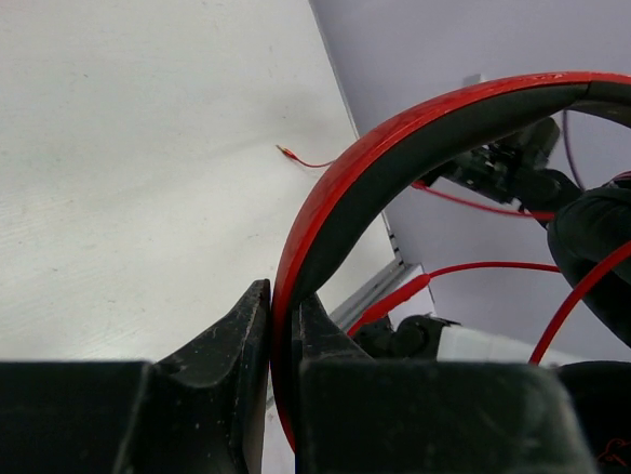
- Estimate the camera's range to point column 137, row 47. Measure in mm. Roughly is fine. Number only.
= 460
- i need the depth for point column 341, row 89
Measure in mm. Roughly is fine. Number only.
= 808
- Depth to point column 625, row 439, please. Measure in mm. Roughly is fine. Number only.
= 153
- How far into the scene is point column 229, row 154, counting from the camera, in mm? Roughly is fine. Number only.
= 539
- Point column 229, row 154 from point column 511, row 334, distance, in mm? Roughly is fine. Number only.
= 659
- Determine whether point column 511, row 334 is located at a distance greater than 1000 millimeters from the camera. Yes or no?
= no
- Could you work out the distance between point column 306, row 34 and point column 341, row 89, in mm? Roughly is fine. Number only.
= 121
